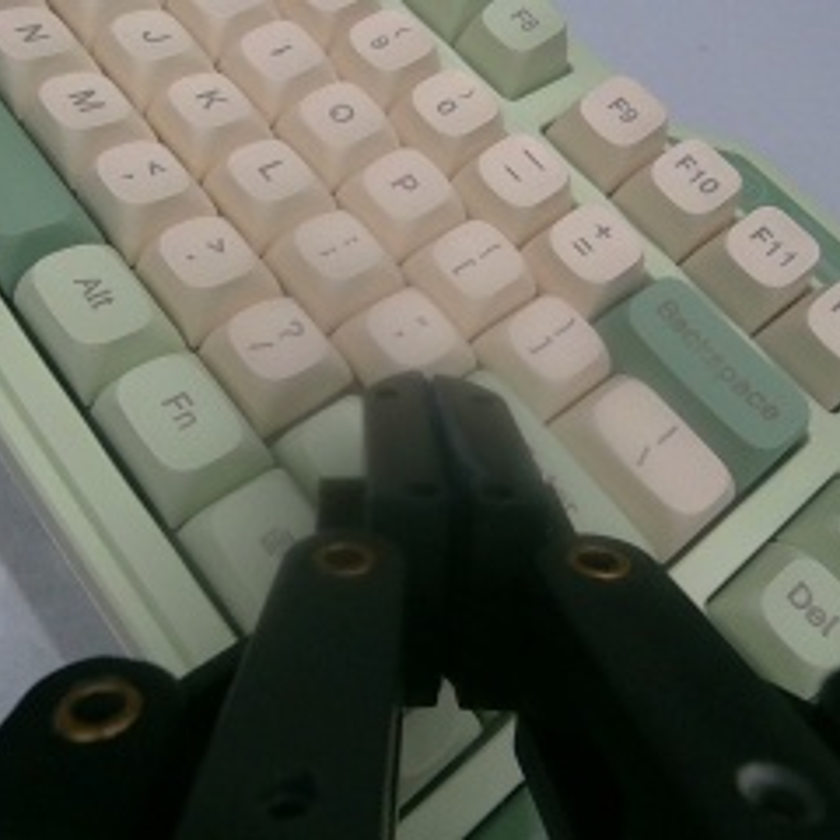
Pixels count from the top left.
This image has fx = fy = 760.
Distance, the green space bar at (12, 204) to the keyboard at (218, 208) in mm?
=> approximately 32 mm
